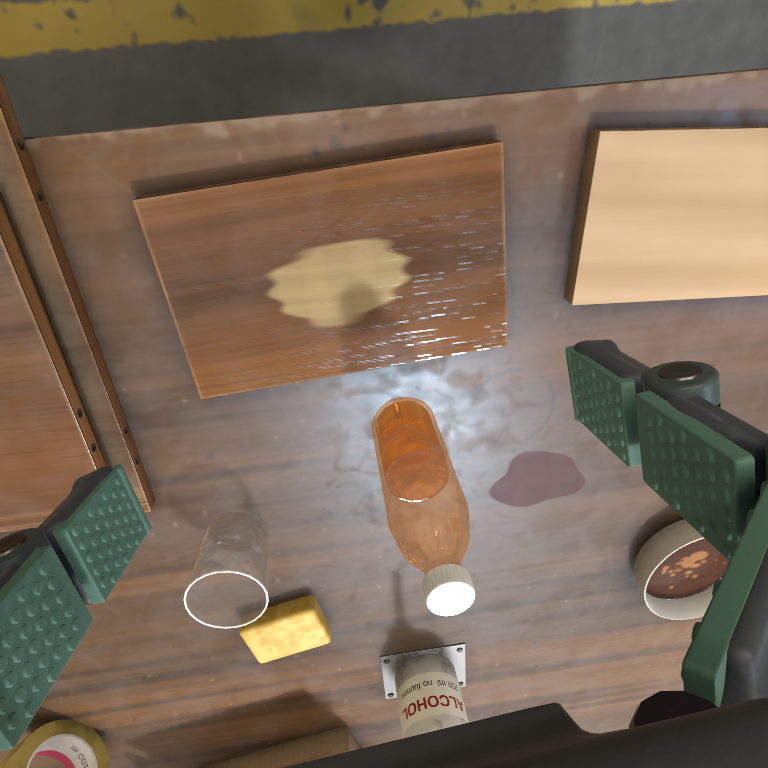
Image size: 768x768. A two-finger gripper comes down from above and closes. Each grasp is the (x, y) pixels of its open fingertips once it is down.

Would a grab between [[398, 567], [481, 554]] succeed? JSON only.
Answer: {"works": true}

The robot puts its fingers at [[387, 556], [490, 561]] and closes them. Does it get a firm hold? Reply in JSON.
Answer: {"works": true}

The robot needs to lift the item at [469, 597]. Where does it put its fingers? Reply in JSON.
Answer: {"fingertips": [[400, 570], [479, 549]]}

